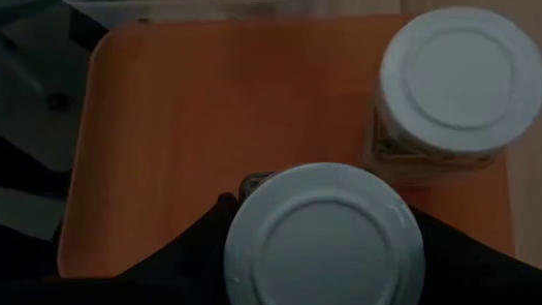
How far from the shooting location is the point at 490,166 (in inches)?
7.29

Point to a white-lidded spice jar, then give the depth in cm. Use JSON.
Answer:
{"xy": [322, 245], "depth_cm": 7.2}

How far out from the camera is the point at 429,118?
0.092 meters

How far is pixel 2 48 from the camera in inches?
47.04

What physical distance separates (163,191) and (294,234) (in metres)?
0.162

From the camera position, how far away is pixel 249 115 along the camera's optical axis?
21.7cm

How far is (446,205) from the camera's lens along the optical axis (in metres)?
0.186

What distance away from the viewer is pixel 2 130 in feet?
4.056

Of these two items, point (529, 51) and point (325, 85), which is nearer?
point (529, 51)

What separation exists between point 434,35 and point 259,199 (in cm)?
7.1

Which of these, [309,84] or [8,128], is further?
[8,128]

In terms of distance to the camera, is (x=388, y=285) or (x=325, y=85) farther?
(x=325, y=85)

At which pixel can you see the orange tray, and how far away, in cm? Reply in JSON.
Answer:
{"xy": [182, 128], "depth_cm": 22.2}

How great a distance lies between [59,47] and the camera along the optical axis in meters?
1.270

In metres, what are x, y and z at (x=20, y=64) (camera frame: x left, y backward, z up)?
(0.872, -1.197, 0.306)

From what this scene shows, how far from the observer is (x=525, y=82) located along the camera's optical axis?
8.9 cm

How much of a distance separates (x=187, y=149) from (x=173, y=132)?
0.048 ft

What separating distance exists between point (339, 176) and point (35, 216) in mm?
1334

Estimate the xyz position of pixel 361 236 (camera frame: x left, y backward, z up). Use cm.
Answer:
(-2.0, -7.2, -1.8)
